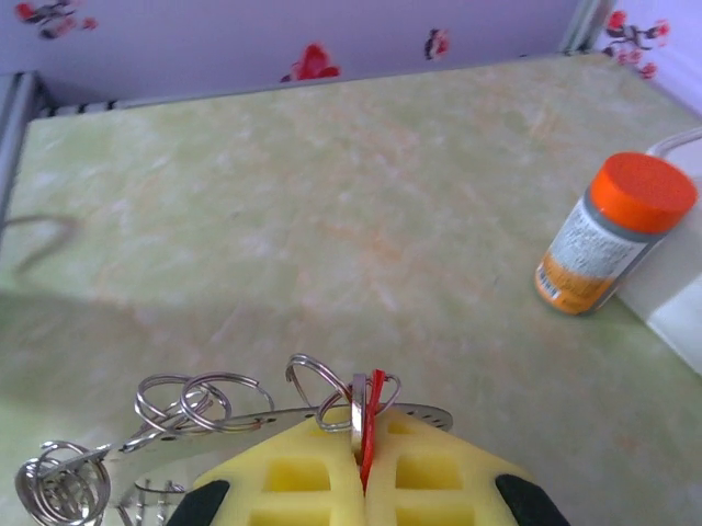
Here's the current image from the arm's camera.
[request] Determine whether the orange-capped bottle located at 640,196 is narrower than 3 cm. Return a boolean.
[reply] false
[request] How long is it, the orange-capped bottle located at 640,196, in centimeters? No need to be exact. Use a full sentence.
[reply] The real-world length of the orange-capped bottle located at 640,196 comes to approximately 11 cm.
